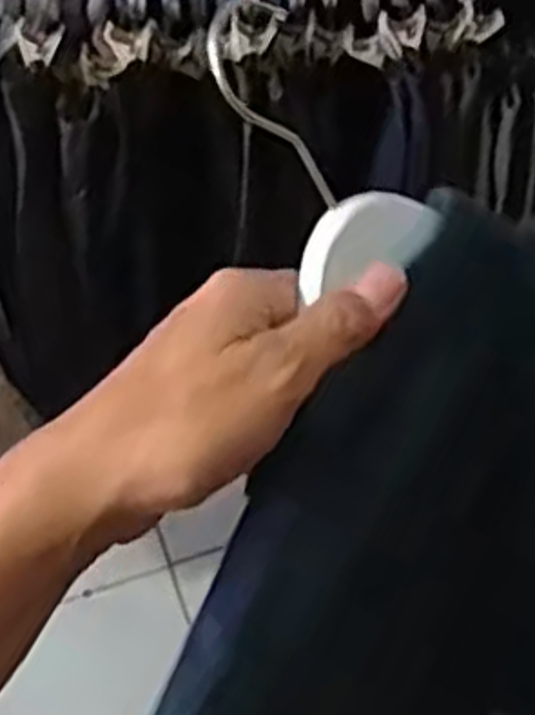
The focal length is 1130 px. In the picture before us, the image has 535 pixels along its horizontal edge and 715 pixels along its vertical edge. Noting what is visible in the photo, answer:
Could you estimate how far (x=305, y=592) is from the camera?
40.0cm

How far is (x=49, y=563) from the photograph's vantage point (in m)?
0.358

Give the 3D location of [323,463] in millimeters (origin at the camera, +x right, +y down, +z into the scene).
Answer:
(20, 36, 397)

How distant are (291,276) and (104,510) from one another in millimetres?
110

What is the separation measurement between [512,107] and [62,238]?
39.0 cm

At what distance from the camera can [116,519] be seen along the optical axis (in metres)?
0.363

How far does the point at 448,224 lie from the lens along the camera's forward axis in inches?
16.50

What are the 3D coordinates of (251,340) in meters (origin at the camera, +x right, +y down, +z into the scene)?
(-0.005, -0.006, 0.370)

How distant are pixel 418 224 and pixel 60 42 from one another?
554mm

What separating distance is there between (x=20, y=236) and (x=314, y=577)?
0.601 m

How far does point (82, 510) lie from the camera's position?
349 mm

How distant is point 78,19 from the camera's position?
916mm

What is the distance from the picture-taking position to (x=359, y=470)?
410mm

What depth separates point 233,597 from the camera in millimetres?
388

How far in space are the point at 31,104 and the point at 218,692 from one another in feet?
2.022

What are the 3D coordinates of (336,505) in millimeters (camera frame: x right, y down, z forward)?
(25, 52, 406)

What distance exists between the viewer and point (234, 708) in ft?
1.268
